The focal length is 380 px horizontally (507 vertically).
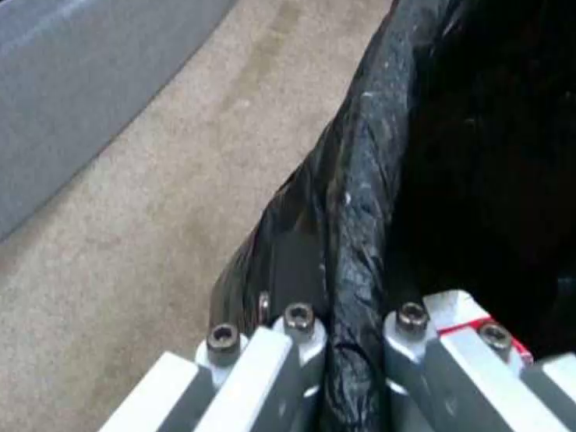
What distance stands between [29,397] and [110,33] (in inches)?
13.09

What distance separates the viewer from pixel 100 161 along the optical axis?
0.55 m

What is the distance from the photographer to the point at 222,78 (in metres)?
0.66

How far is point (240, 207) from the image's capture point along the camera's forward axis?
0.54 metres

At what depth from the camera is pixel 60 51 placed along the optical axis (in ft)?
1.45

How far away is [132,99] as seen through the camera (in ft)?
1.87

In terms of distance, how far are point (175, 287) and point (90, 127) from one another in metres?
0.21

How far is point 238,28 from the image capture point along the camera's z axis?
0.73 meters

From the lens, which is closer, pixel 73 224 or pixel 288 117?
pixel 73 224

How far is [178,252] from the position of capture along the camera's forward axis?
1.631 ft

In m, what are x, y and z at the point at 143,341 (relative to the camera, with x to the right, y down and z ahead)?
(-0.165, 0.109, 0.439)

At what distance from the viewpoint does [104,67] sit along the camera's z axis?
503 mm

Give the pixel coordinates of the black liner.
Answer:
[358,203]

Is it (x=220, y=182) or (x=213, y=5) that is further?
(x=213, y=5)

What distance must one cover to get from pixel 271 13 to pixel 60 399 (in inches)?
24.14

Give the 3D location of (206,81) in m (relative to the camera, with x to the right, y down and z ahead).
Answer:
(-0.137, -0.171, 0.653)

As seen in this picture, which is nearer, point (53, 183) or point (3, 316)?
point (3, 316)

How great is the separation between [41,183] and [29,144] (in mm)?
50
